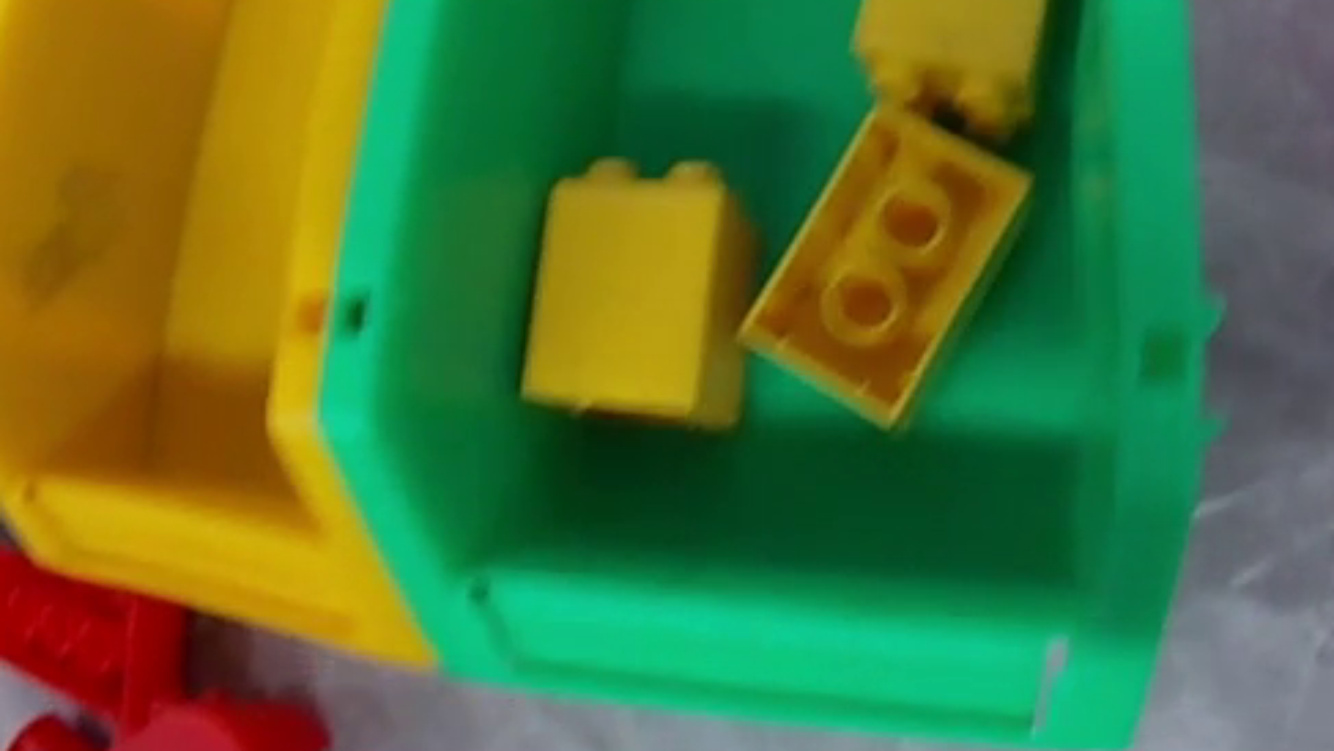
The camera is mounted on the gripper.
If I tell a helper to swap the yellow brick at 647,269 with the yellow lego at 951,20, in which direction would they carry the yellow lego at 951,20 across the image, left or right?

left

To carry something from the yellow brick at 647,269 over to the yellow lego at 951,20, which direction in the camera image does the arm travel, left or right?

right

